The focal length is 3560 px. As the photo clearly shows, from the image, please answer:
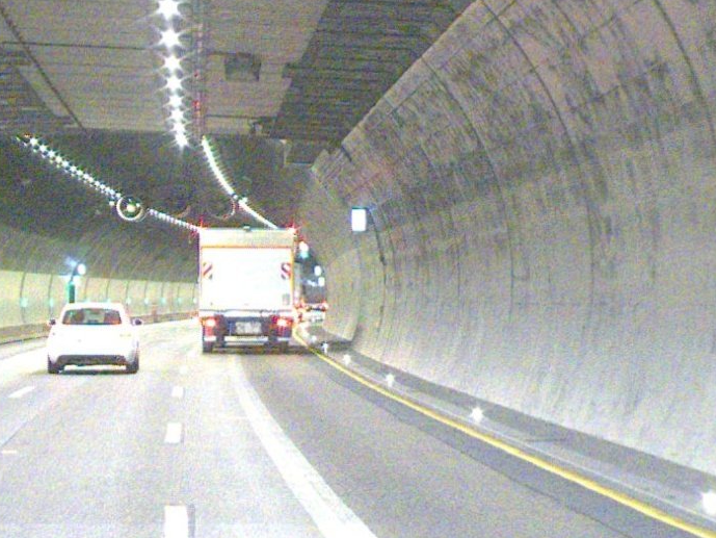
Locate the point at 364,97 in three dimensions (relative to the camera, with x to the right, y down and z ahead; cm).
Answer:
(10, -308, 6453)

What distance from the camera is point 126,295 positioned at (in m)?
72.7

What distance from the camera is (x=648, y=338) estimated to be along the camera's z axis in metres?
37.6

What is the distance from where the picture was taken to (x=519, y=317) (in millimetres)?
53390

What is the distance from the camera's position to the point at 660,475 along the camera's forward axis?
28967 mm

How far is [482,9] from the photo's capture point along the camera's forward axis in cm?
4266

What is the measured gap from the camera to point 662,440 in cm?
3406

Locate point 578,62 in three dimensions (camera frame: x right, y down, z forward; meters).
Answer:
(2.42, -2.24, 39.15)

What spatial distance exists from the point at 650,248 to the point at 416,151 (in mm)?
32300

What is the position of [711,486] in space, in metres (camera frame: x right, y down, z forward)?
(2.68, 1.64, 27.04)

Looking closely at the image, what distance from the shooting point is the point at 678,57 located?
32.5m

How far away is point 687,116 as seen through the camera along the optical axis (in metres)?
33.2

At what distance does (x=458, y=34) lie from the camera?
47.3m
